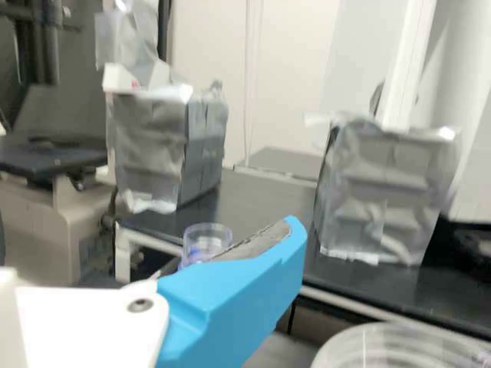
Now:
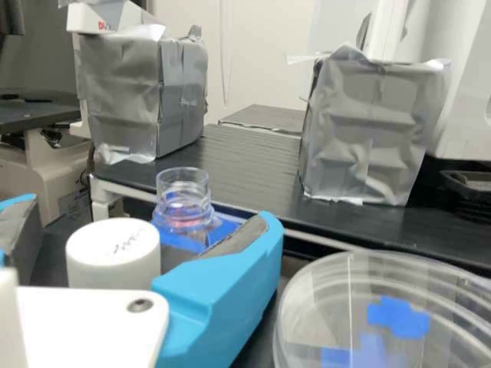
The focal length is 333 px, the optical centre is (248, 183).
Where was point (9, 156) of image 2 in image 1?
[35, 198]
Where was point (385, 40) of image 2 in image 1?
[399, 111]
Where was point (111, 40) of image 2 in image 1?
[143, 99]
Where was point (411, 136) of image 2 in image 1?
[425, 199]
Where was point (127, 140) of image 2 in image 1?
[151, 188]
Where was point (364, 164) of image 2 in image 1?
[380, 224]
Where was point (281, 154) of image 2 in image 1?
[295, 203]
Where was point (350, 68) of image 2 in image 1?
[366, 135]
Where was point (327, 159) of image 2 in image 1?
[343, 218]
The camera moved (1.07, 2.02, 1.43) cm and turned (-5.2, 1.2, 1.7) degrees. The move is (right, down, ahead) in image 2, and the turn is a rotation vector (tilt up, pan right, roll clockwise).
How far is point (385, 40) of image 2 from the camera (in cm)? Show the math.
Match in image 1: (399, 111)
Lens distortion: small
Without the rotation = (399, 111) rotated by (5.2, -1.2, -1.7) degrees = (392, 75)
Parallax in y = 75 − 40 = 35 px
Pixels from centre = 75 − 183 = -108 px
Depth = (focal length × move down − pixels from centre × move ahead) ÷ parallax = (333 × 2.02 − (-108) × 1.43) ÷ 35 = (672.66 − (-154.44)) ÷ 35 = 827.1 ÷ 35 = 23.6 cm
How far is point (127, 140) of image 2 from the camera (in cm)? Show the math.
Match in image 1: (151, 188)
Lens distortion: small
Without the rotation = (151, 188) rotated by (5.2, -1.2, -1.7) degrees = (143, 161)
Parallax in y = 161 − 140 = 21 px
Pixels from centre = 161 − 183 = -22 px
Depth = (focal length × move down − pixels from centre × move ahead) ÷ parallax = (333 × 2.02 − (-22) × 1.43) ÷ 21 = (672.66 − (-31.46)) ÷ 21 = 704.12 ÷ 21 = 33.5 cm
